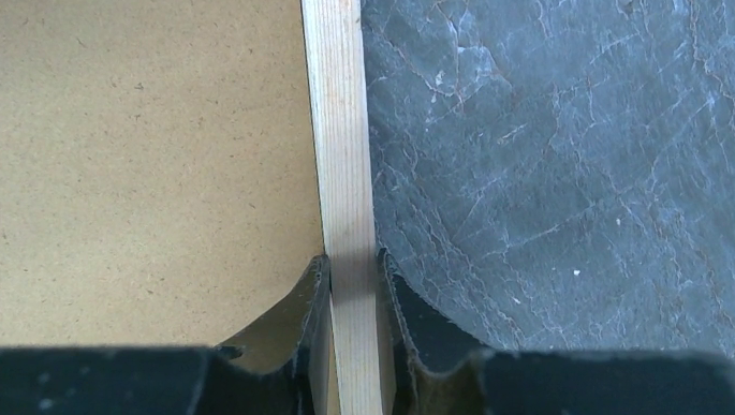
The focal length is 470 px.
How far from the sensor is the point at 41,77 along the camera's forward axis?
123 millimetres

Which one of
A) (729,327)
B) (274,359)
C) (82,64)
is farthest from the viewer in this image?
(729,327)

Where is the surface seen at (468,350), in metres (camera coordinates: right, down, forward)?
(0.017, 0.024, 0.078)

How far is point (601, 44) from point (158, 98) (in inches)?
5.85

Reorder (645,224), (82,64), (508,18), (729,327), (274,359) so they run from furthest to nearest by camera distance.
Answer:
(729,327) → (645,224) → (508,18) → (82,64) → (274,359)

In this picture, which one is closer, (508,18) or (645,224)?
(508,18)

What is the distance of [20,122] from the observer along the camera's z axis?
4.89 inches

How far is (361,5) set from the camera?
0.476 feet

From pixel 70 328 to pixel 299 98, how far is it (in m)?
0.101

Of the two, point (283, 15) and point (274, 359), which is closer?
point (274, 359)

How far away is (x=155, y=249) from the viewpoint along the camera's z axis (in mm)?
140

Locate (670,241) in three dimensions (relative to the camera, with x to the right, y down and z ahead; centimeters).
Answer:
(12.6, 1.4, 19.3)

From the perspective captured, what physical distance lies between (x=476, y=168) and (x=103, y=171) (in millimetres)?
121

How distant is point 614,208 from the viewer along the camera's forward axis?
0.603 ft

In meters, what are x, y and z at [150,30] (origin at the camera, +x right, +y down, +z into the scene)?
(-0.059, -0.048, 0.125)

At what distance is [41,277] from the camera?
13.5 centimetres

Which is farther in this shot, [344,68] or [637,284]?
[637,284]

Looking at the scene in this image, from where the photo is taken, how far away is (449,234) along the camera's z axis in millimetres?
171

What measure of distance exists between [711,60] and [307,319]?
18.2cm

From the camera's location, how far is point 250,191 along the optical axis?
0.143m

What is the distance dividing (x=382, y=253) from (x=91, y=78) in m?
0.096

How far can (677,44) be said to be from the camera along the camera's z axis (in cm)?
17.1
